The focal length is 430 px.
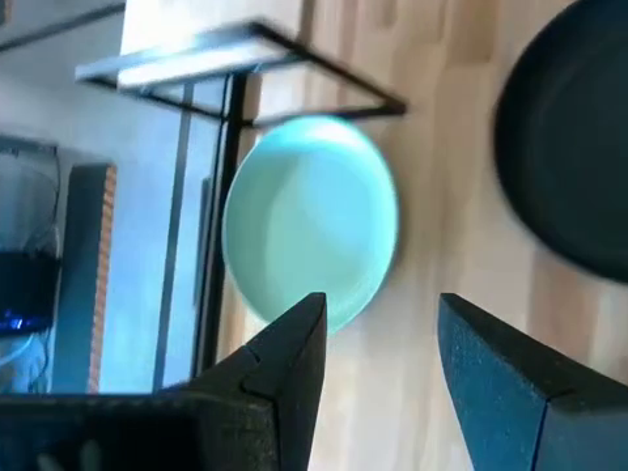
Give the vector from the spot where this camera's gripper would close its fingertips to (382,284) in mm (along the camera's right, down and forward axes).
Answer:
(36, 19, 224)

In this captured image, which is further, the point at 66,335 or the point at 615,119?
the point at 66,335

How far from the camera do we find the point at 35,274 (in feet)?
8.79

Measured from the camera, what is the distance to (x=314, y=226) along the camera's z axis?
0.42 meters

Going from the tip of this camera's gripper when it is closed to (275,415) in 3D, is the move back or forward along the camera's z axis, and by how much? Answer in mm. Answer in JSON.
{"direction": "back", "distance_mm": 52}

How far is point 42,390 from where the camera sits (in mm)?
2761

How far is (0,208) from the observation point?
111.71 inches

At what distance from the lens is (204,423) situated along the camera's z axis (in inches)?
1.40

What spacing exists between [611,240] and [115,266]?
2.41 metres

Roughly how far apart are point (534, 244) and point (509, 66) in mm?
137

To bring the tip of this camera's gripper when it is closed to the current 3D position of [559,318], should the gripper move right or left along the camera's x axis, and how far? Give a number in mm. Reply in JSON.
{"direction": "right", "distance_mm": 151}

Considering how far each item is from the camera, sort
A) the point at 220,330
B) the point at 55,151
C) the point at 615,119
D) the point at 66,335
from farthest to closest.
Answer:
the point at 55,151, the point at 66,335, the point at 220,330, the point at 615,119

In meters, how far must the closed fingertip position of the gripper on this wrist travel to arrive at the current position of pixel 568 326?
0.23

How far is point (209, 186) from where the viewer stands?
49.1 centimetres

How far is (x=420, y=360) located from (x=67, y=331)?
2.78 metres

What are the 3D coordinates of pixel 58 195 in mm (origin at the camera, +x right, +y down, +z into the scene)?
(-1601, -251, 2793)

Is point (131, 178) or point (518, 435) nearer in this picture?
point (518, 435)

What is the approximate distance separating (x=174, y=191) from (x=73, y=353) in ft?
4.14

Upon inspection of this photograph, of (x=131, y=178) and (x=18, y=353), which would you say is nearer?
(x=131, y=178)

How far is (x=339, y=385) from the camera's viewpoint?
38.8cm

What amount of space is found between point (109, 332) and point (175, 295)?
0.62 metres

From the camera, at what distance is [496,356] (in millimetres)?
71

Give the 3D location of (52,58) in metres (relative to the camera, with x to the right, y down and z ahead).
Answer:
(-1.737, -1.187, 2.975)

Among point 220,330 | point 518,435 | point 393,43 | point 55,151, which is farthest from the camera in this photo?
point 55,151

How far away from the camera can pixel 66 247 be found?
2.69 metres

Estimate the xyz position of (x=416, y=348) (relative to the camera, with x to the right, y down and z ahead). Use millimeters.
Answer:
(85, 94, 344)

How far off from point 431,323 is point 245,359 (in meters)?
0.29
